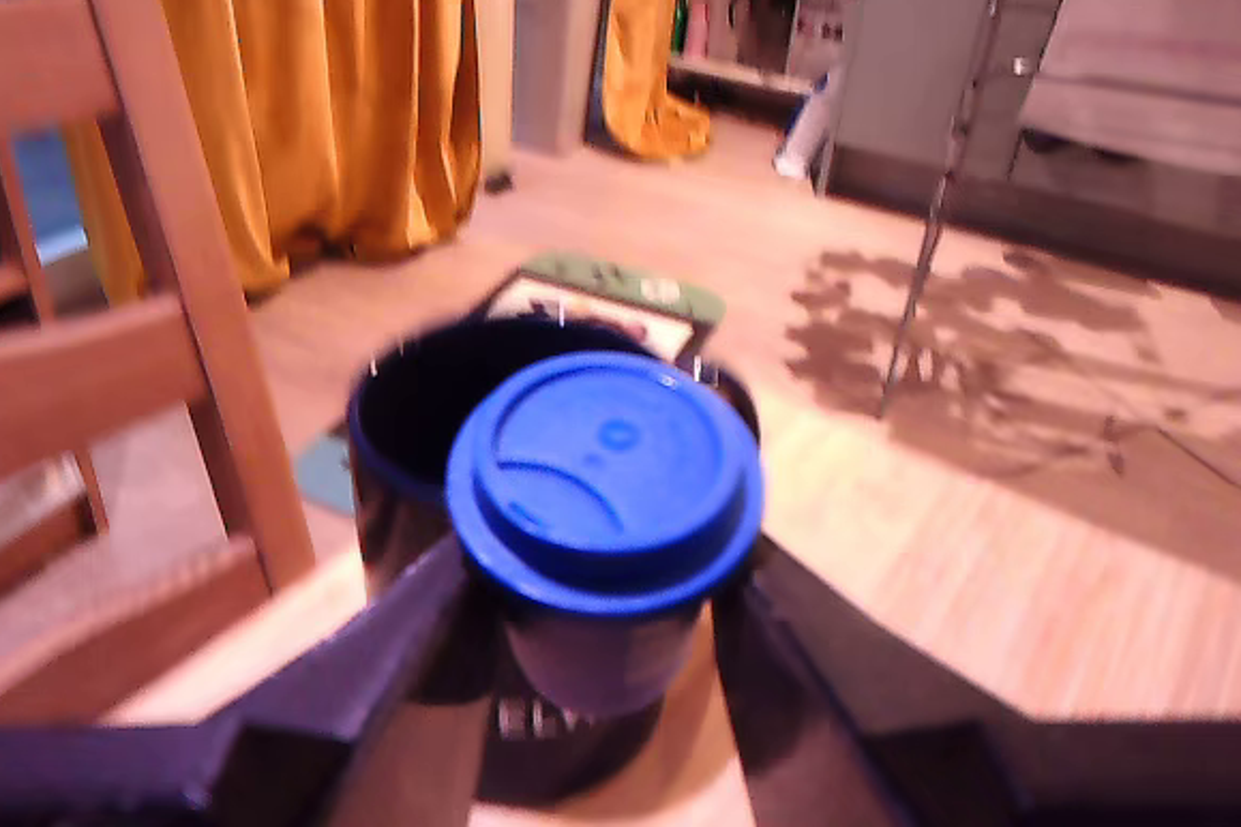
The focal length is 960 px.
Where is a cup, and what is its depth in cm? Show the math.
Pixel: (605, 485)
Edges: (457, 438), (711, 594)
Size in pixels = √((711 - 457)² + (594 - 438)²) = 298 px
Actual size ≈ 3.3 cm
Depth = focal length × actual size / size in pixels = 960 × 3.3 / 298 = 10.6 cm
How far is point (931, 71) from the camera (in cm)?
195.9
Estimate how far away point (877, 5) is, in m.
1.98
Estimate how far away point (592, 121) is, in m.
2.48
